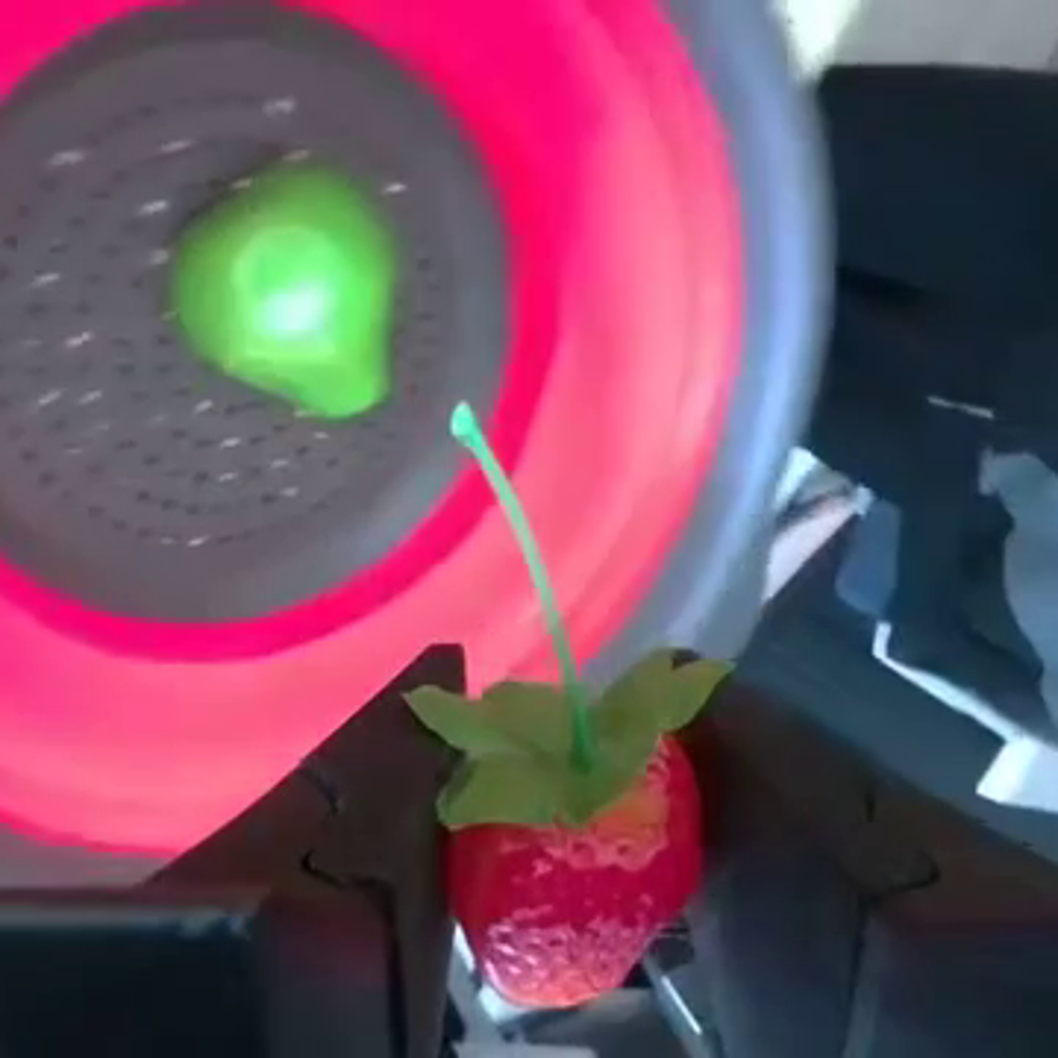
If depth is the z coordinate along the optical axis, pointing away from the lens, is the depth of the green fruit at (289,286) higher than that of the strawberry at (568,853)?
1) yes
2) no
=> 1
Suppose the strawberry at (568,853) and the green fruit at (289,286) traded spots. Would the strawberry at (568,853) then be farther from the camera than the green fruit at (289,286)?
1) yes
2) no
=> 1
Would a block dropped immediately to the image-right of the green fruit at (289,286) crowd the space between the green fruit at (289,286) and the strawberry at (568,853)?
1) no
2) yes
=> 2
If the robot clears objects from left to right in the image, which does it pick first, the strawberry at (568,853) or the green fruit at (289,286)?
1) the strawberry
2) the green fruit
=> 2
